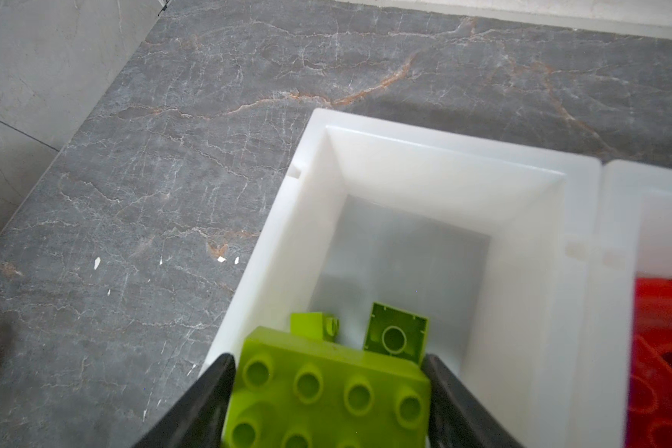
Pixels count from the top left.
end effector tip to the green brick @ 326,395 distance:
0.8 inches
